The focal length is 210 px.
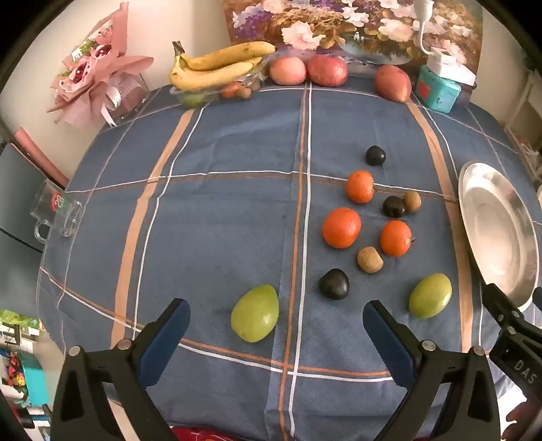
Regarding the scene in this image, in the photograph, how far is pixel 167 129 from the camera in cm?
31.5

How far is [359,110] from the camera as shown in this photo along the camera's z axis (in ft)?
0.875

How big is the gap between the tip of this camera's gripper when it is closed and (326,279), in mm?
64

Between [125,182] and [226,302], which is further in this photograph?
[125,182]

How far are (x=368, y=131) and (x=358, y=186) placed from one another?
12.8cm

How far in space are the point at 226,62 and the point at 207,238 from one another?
0.329 meters

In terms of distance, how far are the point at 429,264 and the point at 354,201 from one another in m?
0.110

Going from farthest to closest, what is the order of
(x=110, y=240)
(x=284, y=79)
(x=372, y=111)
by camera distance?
(x=284, y=79), (x=372, y=111), (x=110, y=240)

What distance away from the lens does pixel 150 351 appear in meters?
0.061

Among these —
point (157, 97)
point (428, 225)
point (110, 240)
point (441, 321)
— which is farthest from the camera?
point (157, 97)

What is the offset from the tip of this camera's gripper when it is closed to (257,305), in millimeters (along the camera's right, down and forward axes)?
(-13, 19, 30)

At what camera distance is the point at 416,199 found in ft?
0.605

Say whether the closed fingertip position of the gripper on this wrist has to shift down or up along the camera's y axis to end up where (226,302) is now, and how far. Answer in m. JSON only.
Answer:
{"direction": "down", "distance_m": 0.027}

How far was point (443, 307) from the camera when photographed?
13.7 cm

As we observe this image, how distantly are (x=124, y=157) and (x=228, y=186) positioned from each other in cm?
27.2

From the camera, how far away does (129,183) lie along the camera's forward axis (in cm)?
27.8

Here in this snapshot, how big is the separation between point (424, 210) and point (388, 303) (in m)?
0.121

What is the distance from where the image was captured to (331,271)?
0.582 feet

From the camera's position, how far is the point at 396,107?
266 mm

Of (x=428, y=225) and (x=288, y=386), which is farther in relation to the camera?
(x=428, y=225)

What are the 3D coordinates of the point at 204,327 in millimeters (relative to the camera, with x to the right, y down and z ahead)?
(-69, 88, 184)

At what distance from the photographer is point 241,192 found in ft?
0.775

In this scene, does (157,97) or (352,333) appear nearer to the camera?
(352,333)

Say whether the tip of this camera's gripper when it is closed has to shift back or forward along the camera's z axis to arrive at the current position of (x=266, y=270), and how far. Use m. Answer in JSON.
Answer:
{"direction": "forward", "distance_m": 0.069}

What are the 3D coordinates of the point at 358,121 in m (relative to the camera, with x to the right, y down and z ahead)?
(0.127, -0.176, 0.258)

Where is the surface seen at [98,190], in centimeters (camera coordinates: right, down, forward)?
(-34.4, -9.5, 29.2)

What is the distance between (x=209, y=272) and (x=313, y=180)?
15.3 centimetres
